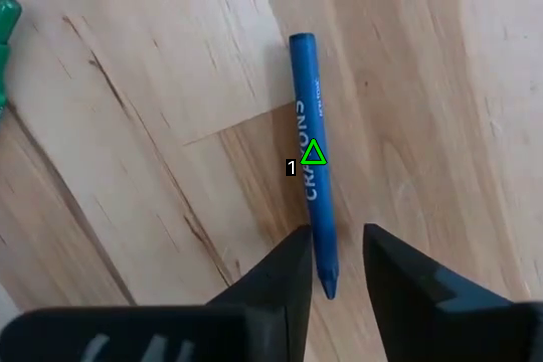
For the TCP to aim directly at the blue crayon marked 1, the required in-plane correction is 10 millimeters to the left and 29 millimeters up.
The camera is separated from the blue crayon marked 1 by 99 millimeters.
